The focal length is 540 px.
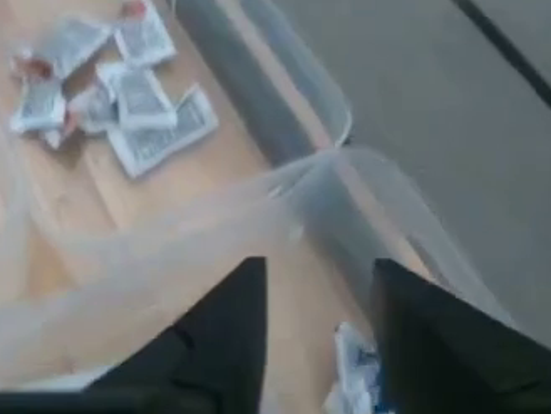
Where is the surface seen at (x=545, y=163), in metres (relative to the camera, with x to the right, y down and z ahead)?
(0.752, -0.122, 1.518)

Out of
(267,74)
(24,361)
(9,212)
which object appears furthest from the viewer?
(267,74)

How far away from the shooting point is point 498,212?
1399 millimetres

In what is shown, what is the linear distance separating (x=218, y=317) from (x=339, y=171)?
16.9 centimetres

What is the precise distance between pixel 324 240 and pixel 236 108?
0.10 m

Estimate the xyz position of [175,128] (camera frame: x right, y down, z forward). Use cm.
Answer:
(-5.6, -4.4, 30.3)

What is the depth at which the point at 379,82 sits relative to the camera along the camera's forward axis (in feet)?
5.06

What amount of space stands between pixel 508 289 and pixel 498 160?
0.38m

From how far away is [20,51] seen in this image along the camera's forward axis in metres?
0.31

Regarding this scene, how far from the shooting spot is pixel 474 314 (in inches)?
3.17

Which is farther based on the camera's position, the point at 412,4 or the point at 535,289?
the point at 412,4

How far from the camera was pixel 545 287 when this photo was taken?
1.31 meters

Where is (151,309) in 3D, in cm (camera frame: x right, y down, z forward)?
(-5.9, 4.9, 26.0)

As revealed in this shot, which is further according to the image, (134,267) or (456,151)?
(456,151)

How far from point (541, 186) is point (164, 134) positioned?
1409 mm

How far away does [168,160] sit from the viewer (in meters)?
0.30

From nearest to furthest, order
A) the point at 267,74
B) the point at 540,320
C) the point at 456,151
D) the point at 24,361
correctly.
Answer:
the point at 24,361, the point at 267,74, the point at 540,320, the point at 456,151

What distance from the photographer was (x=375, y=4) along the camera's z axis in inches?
67.56

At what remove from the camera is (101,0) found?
343 millimetres

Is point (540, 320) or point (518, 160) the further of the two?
point (518, 160)

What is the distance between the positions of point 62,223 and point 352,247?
0.479ft

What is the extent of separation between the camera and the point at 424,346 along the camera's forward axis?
7.9 centimetres

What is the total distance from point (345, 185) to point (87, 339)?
136 millimetres
